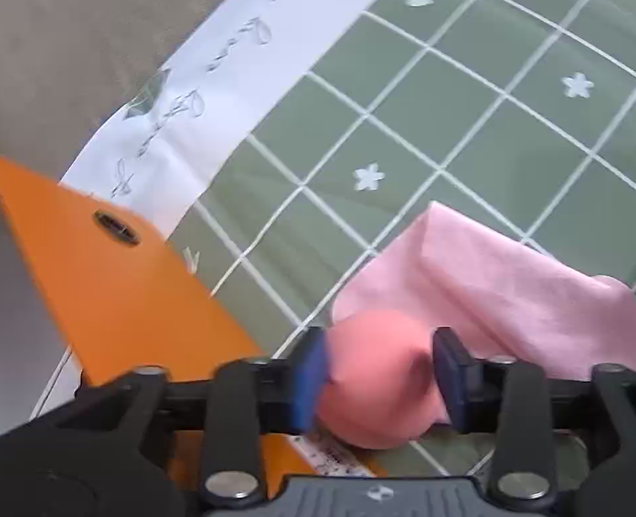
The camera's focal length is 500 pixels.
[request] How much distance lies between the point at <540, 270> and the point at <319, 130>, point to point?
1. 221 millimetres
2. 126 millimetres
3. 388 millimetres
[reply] 2
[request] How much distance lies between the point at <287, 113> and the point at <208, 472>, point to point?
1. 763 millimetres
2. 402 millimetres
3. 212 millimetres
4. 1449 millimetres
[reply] 3
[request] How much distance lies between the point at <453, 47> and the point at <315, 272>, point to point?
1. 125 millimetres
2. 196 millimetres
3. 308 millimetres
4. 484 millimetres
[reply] 1
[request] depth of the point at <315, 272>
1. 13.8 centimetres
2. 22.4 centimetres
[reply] 2
